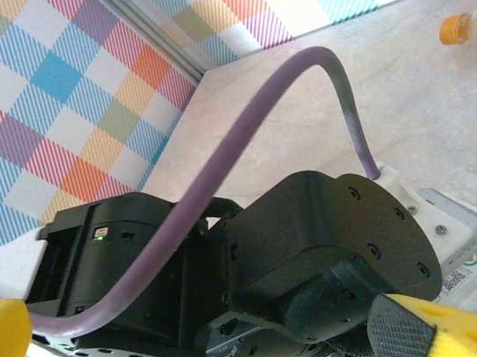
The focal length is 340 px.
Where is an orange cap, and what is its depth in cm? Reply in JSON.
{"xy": [454, 30], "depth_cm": 36.9}
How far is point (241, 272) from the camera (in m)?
0.14
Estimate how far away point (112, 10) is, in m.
0.84
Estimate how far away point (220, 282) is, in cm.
15.1
